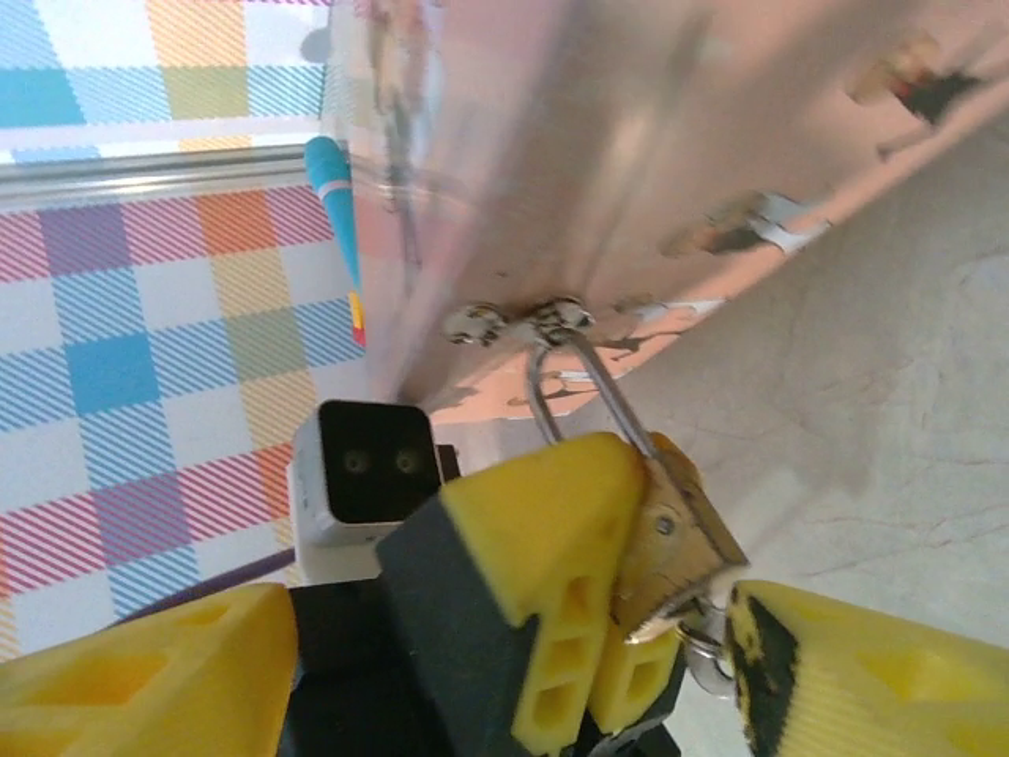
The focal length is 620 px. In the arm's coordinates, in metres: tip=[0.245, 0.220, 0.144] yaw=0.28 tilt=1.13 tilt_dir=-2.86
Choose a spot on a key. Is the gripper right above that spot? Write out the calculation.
Key: pixel (702, 647)
Spot straight below the gripper: (708, 537)
Error right in the picture ≈ -0.007 m
Error up in the picture ≈ -0.041 m
Picture right, in the arm's axes = (cos(yaw), sin(yaw)) = (cos(0.28), sin(0.28)) = (0.961, 0.276)
Picture up, in the arm's axes = (-sin(yaw), cos(yaw)) = (-0.276, 0.961)
Move = error right × picture right + error up × picture up = -0.007 × (0.961, 0.276) + (-0.041) × (-0.276, 0.961) = (0.005, -0.041) m
Target = tip + move = (0.245, 0.220) + (0.005, -0.041) = (0.250, 0.179) m
Distance to move = √(0.005² + (-0.041)²) = 0.041 m
Lined up (within 0.02 m)? 0.041 ≥ 0.02, so no
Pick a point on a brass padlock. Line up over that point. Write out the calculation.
Brass padlock: pixel (686, 544)
Spot straight below the gripper: (708, 537)
Error right in the picture ≈ -0.004 m
Error up in the picture ≈ -0.003 m
Picture right, in the arm's axes = (cos(yaw), sin(yaw)) = (cos(0.28), sin(0.28)) = (0.961, 0.276)
Picture up, in the arm's axes = (-sin(yaw), cos(yaw)) = (-0.276, 0.961)
Move = error right × picture right + error up × picture up = -0.004 × (0.961, 0.276) + (-0.003) × (-0.276, 0.961) = (-0.003, -0.004) m
Target = tip + move = (0.245, 0.220) + (-0.003, -0.004) = (0.242, 0.216) m
Distance to move = √((-0.003)² + (-0.004)²) = 0.005 m
Lined up to begin with (within 0.02 m)? 0.005 < 0.02, so yes
